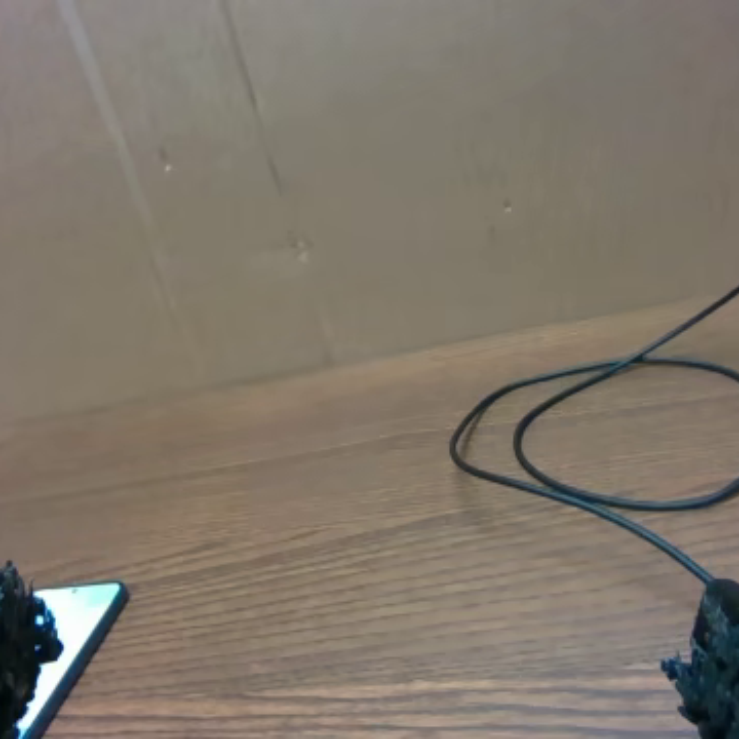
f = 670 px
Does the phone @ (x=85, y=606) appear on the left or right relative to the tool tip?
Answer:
Left.
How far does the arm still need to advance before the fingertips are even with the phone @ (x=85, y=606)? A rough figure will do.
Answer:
23 cm.
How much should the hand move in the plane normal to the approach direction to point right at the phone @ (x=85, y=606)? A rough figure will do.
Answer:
Left by 18 cm, then down by 23 cm.
